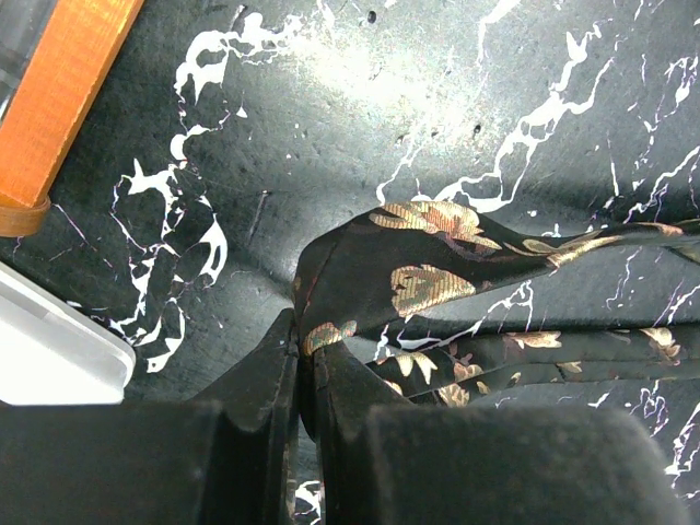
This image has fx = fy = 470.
Input: the depth at the surface at 51,63?
1: 6 inches 2: 10 inches
Output: 1: 6 inches
Input: Along the viewing direction, how far away is the surface at 142,304?
1: 13 inches 2: 8 inches
Output: 2: 8 inches
Input: Say the depth of the surface at 373,116.
1: 14 inches 2: 26 inches 3: 8 inches
Output: 3: 8 inches
Input: how far is it the surface at 322,407 to the surface at 459,84
1: 14 inches 2: 3 inches 3: 29 inches 4: 6 inches
Output: 4: 6 inches
Input: Which sits further from the lens, the surface at 124,26 or the surface at 322,407?
1: the surface at 124,26 2: the surface at 322,407
Output: 1: the surface at 124,26
Input: Checking: how far is the surface at 279,106 from my camera right now?
1: 48 inches 2: 7 inches 3: 26 inches 4: 14 inches
Output: 2: 7 inches
Input: What distance is the surface at 459,84 from the camera at?
1: 8 inches 2: 6 inches
Output: 1: 8 inches
